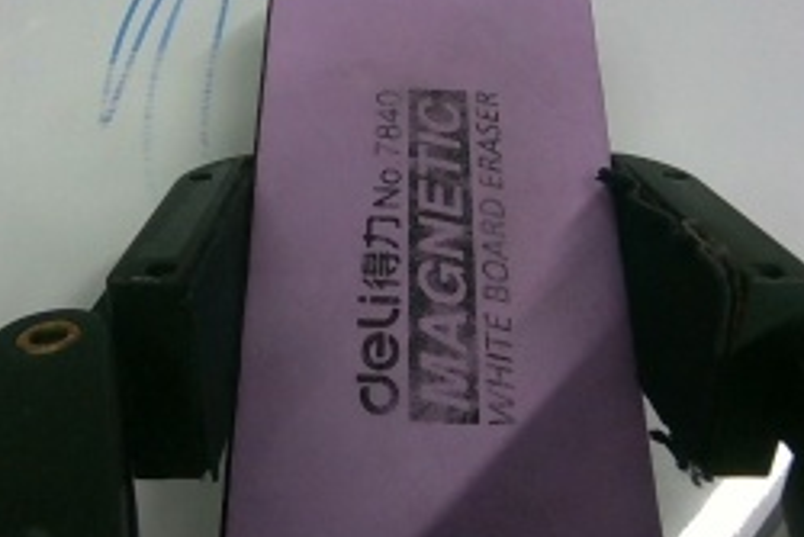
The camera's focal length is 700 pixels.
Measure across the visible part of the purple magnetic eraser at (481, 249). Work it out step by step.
Physical size ≈ 4.3 cm
Edge pixels: (252, 249), (615, 249)
Apparent size = 615 - 252 = 363 px
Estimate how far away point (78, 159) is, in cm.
12.7
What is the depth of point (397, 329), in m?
0.08
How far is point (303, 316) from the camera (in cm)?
7.9
